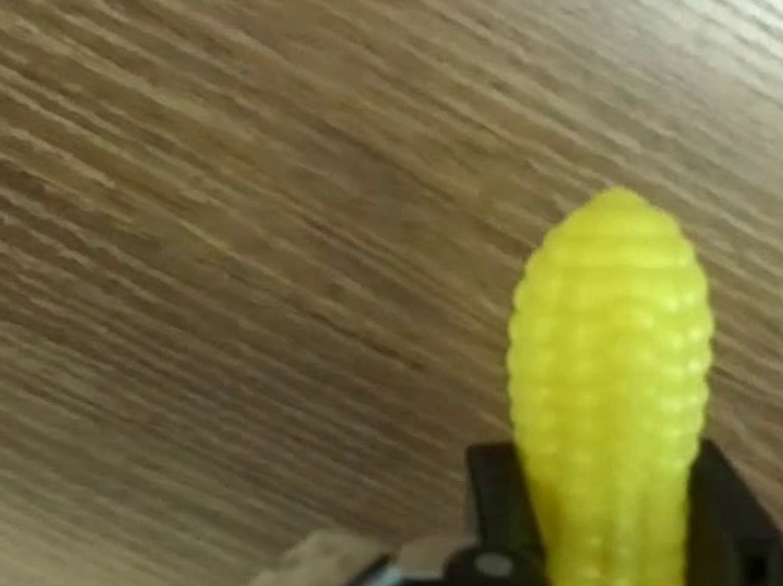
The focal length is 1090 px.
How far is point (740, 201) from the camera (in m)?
0.234
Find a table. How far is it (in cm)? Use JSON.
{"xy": [70, 355], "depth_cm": 23.2}
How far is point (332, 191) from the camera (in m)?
0.225
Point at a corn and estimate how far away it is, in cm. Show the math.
Pixel: (613, 370)
Edges: (521, 463), (689, 473)
Span in the image = √((689 − 521)² + (473 − 463)²) = 168 px
Real span ≈ 2.4 cm
Distance from the camera = focal length × real span / span in the image = 1090 × 2.4 / 168 = 15.6 cm
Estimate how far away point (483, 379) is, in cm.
24.2
